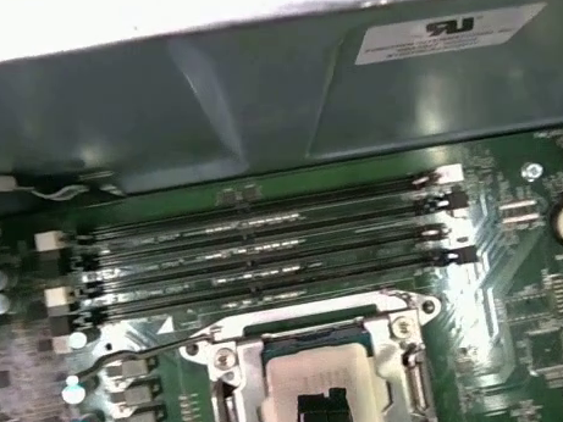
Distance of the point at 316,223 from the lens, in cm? 19.0
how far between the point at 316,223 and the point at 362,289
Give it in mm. 31
